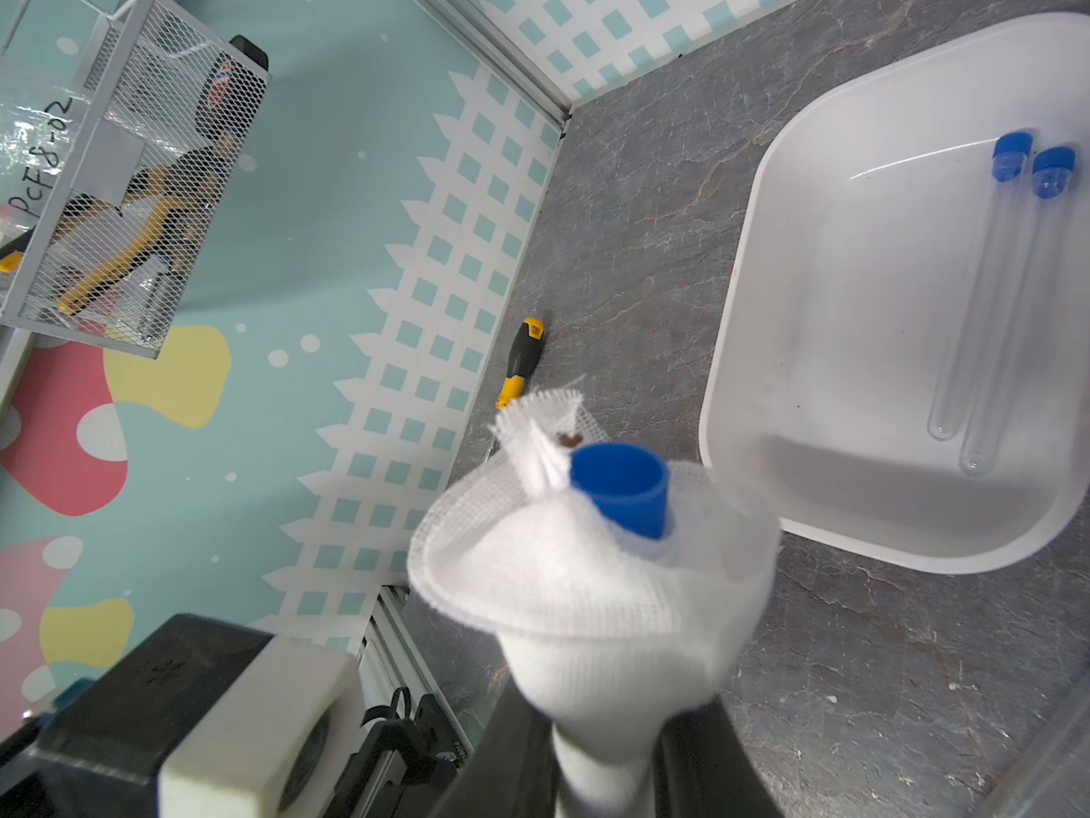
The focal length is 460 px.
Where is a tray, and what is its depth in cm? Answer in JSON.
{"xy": [774, 284], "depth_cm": 31.0}
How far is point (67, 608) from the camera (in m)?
0.464
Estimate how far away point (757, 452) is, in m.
0.300
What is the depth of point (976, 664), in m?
0.214
